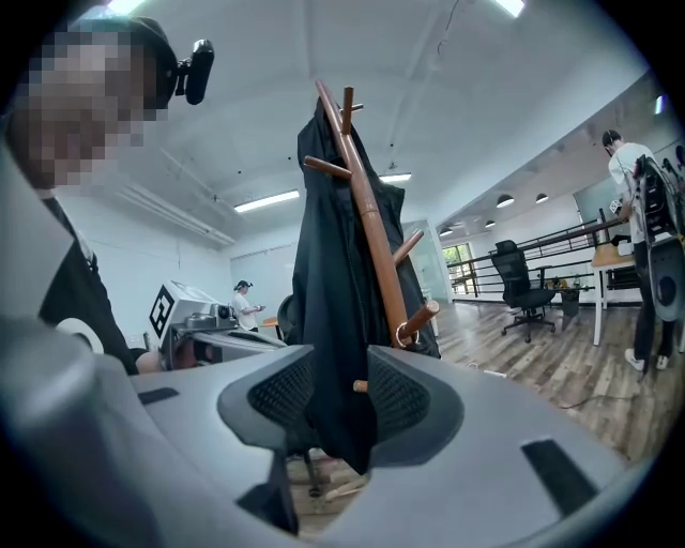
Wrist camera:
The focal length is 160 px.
**Report the depth value at the spot at pixel column 432, row 280. Report lengths in m.**
Somewhere near 3.84 metres.

**The spot at pixel column 478, row 197 further away than the spot at pixel column 397, row 253?**
Yes

**Which is closer to the camera if you compare the spot at pixel column 321, row 298 and the spot at pixel column 276, row 216?**
The spot at pixel column 321, row 298 is nearer the lens.

**The spot at pixel column 276, row 216 from the spot at pixel column 397, row 253, distance? Report lengths in m.**
~4.27 metres

**camera to the spot at pixel column 443, row 164 longer than camera to the spot at pixel column 450, row 239?**
No

